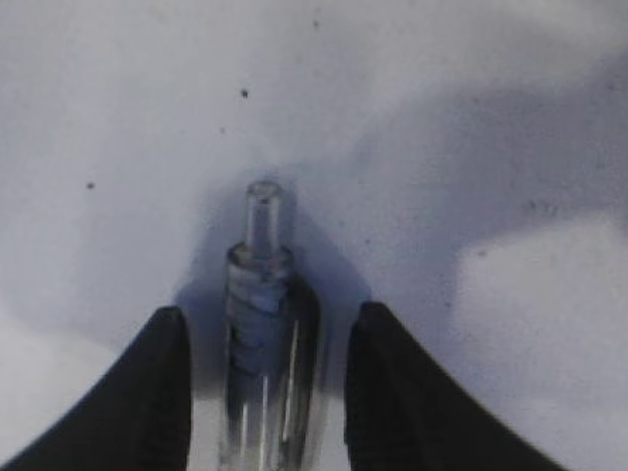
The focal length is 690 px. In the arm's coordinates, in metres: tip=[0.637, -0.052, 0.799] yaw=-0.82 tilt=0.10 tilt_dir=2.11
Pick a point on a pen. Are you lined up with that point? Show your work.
Pen: pixel (260, 357)
Spot straight below the gripper: (263, 324)
Gap right in the picture ≈ 0.000 m
Gap up in the picture ≈ 0.001 m
Picture right, in the arm's axes = (cos(yaw), sin(yaw)) = (cos(-0.82), sin(-0.82)) = (0.682, -0.731)
Picture up, in the arm's axes = (-sin(yaw), cos(yaw)) = (0.731, 0.682)
Move = gap right × picture right + gap up × picture up = 0.000 × (0.682, -0.731) + 0.001 × (0.731, 0.682) = (0.001, 0.001) m
Target = tip + move = (0.637, -0.052) + (0.001, 0.001) = (0.638, -0.051) m
Length of the move = √(0.001² + 0.001²) = 0.001 m
Lined up (within 0.02 m)? 0.001 < 0.02, so yes
